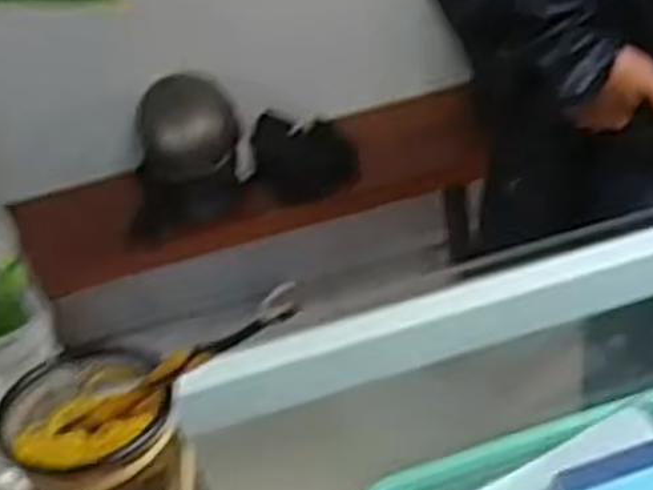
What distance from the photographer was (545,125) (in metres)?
1.084

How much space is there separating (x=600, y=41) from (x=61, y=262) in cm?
160.3

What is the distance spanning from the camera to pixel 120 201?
7.645ft

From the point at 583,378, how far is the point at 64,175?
1.640m

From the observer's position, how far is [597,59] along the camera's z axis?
0.926 meters

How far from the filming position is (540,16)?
0.935 m

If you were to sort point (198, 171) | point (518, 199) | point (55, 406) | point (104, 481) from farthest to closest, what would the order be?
point (198, 171)
point (518, 199)
point (55, 406)
point (104, 481)

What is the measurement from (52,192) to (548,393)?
1.626 metres

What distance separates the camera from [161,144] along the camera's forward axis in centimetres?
188.2

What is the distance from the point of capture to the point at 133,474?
0.485 metres

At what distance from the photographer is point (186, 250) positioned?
6.134 feet

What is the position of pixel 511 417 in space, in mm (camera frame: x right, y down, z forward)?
(157, 147, 815)

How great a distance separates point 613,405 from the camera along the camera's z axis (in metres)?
0.760

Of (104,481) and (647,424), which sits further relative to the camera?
(647,424)

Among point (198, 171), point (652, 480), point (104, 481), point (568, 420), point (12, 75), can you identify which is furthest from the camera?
point (12, 75)

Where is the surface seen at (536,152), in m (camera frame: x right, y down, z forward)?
(0.236, -0.104, 1.095)

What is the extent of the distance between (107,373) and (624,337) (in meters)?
0.463

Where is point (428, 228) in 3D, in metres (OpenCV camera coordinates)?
(0.234, -0.037, 2.227)

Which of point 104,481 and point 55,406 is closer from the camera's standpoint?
point 104,481

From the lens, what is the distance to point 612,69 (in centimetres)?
94.5

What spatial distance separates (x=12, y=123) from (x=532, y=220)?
136.4 cm

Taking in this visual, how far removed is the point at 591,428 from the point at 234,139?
4.280 ft

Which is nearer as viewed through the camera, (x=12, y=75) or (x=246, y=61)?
(x=12, y=75)
